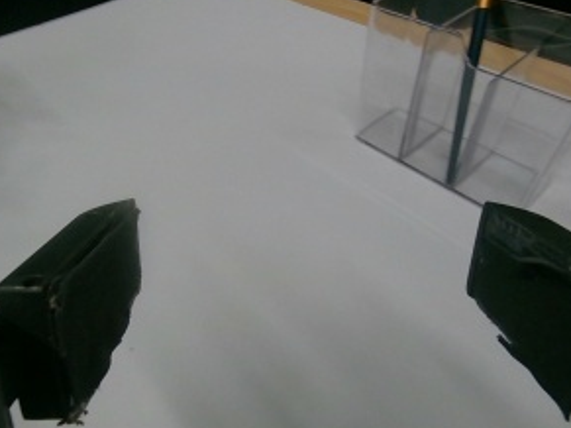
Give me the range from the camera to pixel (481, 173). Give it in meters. 0.26 m
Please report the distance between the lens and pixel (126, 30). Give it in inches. 19 in
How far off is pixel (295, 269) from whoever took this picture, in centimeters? 25 cm
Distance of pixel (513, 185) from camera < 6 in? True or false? false
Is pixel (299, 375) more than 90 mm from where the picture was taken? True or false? true
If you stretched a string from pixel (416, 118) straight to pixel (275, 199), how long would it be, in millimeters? 105 mm
